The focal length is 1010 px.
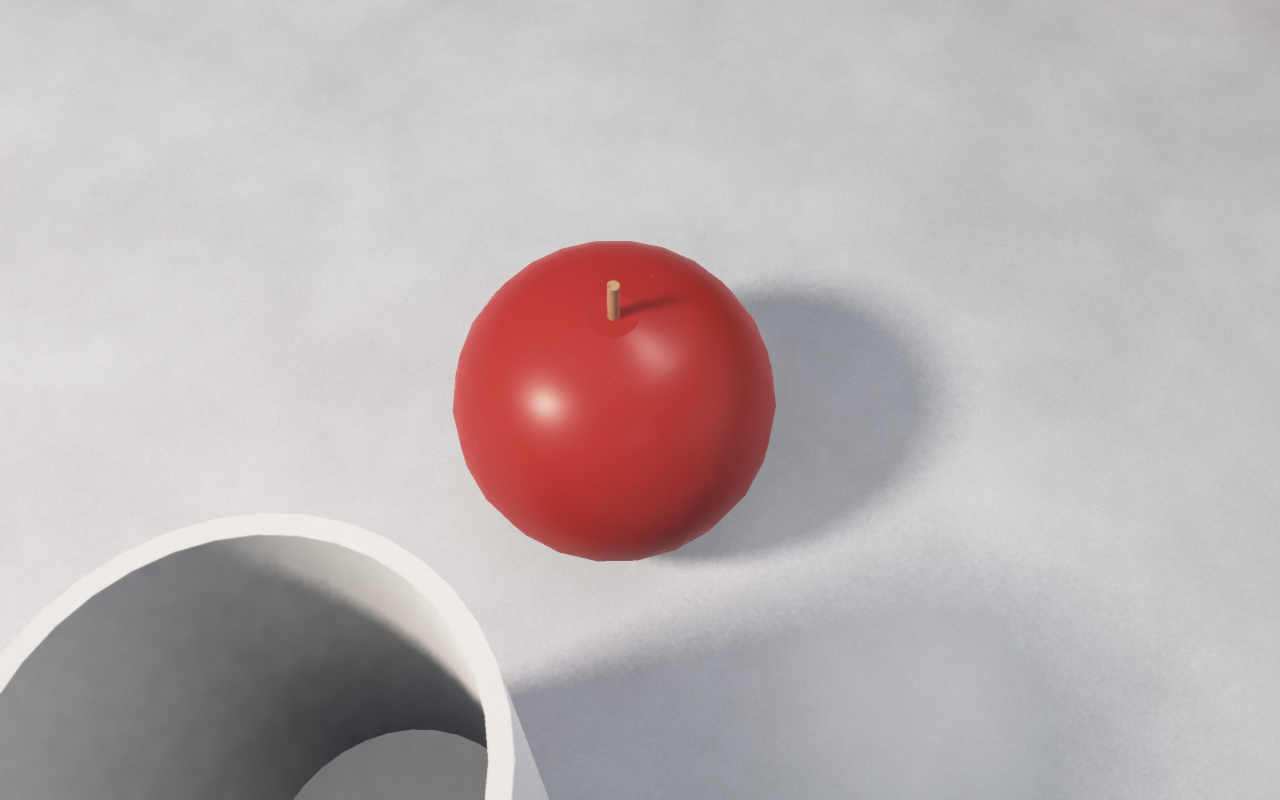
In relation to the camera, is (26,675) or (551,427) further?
(551,427)

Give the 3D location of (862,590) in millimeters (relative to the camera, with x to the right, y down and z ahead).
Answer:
(54, 47, 248)

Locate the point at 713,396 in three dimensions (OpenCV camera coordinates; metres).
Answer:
(0.015, -0.001, 0.205)

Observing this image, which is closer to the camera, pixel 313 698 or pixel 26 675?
pixel 26 675

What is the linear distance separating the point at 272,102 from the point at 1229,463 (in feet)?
0.99

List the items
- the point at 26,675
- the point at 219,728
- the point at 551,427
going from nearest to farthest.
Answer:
the point at 26,675
the point at 219,728
the point at 551,427

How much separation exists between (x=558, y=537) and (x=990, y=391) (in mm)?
132

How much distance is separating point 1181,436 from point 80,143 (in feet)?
1.10

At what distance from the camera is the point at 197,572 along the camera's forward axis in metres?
0.14

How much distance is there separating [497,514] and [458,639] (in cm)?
13.4

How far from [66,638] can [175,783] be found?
53 millimetres

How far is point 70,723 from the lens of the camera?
13.5 cm

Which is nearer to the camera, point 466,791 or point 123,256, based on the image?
point 466,791

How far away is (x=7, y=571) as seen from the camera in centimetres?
24.7

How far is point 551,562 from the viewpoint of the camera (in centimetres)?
25.0

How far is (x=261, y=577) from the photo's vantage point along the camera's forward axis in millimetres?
142

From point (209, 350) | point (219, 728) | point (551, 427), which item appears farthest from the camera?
point (209, 350)

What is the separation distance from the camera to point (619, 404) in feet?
0.65

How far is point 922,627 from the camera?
9.58 inches

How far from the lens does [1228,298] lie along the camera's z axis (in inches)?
11.59

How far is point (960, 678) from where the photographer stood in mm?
237

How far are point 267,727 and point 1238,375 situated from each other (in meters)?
0.26

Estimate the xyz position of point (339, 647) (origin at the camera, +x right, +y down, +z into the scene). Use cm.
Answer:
(-5.1, 4.2, 17.2)
